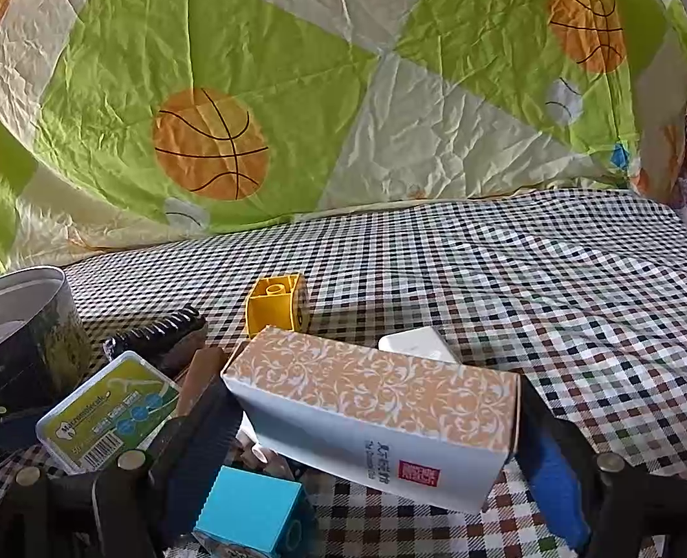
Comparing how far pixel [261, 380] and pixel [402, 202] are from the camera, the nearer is pixel [261, 380].
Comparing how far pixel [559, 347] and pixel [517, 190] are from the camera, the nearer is pixel [559, 347].
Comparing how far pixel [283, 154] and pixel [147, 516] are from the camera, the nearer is pixel [147, 516].
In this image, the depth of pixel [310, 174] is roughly 50.2 cm.
